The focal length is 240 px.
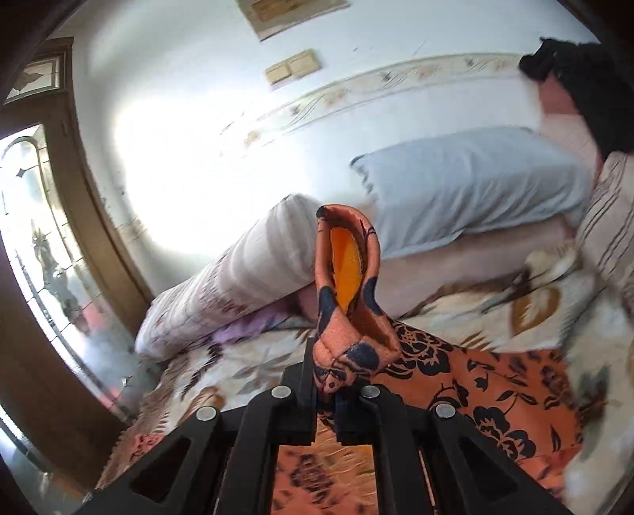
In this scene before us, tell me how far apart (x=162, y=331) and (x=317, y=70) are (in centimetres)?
88.2

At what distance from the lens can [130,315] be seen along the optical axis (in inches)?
34.41

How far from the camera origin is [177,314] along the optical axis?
517mm

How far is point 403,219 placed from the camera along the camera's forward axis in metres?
0.40

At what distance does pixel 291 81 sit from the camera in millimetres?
564

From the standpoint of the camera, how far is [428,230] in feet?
1.32

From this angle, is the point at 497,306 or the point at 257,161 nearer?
the point at 497,306

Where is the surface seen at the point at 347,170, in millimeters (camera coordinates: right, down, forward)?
(78, -332, 691)

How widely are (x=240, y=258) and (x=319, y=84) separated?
0.58 metres

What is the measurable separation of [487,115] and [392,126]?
0.33 m

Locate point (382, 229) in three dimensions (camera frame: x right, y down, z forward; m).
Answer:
(0.108, -0.089, 0.422)

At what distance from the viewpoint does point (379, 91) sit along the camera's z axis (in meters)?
0.55

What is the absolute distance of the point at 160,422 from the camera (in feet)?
1.53

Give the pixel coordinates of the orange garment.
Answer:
(349, 285)

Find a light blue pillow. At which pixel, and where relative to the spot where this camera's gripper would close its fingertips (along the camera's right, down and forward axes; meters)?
[476,190], offset (0.272, -0.194, 0.220)

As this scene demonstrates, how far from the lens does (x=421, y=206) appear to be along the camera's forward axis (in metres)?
0.39

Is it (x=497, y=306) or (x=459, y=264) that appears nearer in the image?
(x=497, y=306)

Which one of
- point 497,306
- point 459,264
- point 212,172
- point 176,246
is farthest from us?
point 176,246

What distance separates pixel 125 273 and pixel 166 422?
785 mm
